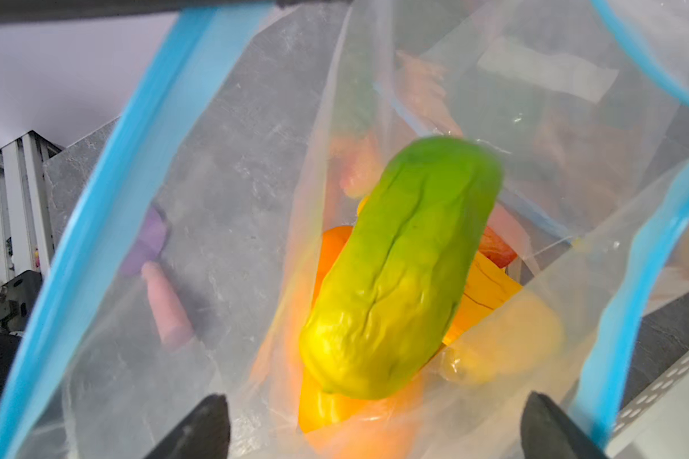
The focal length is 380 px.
**relative position of the green-to-yellow mango at 393,284 wrt fingertips in gripper coords**
0.7 centimeters to the right, then 0.3 centimeters up, then 4.8 centimeters forward.

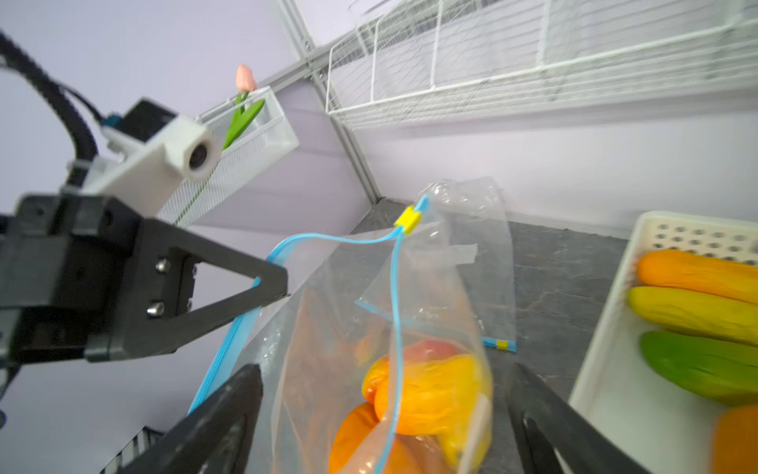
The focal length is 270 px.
**relative position of the white basket at 656,420 wrt fingertips in gripper coords**
27.5 centimeters to the right, then 18.8 centimeters down, then 9.8 centimeters forward.

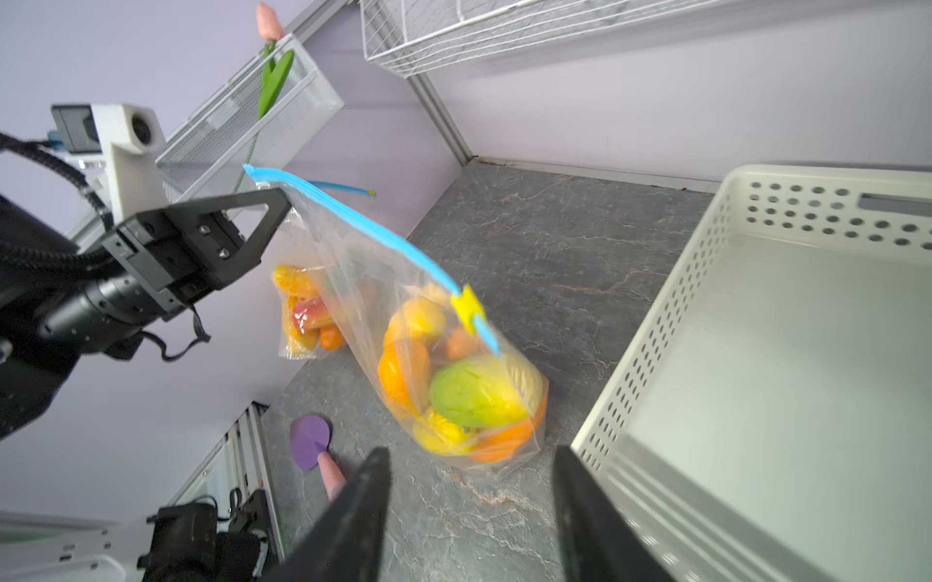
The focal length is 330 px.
**relative position of the blue zipper strip at 263,174 wrt fingertips in gripper coords**
15.3 centimeters to the left, then 4.7 centimeters up, then 18.6 centimeters forward.

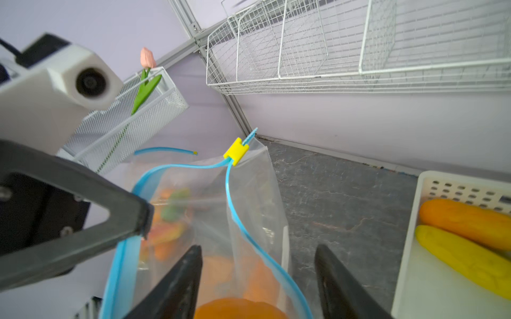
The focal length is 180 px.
**relative position of the white perforated basket at 435,293 wrt fingertips in gripper coords**
26.6 centimeters to the right, then 20.2 centimeters down, then 9.2 centimeters forward.

